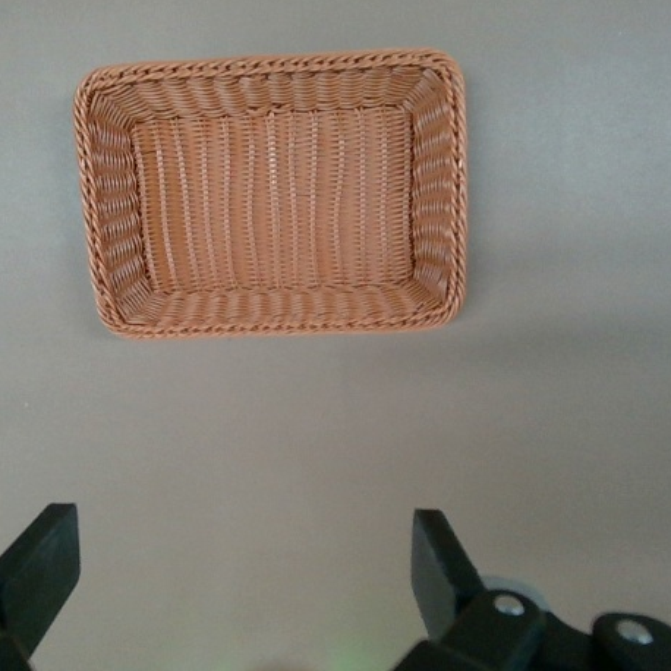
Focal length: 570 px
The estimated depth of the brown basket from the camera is 0.561 metres.
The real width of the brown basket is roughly 0.242 metres.
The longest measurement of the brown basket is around 0.341 metres.
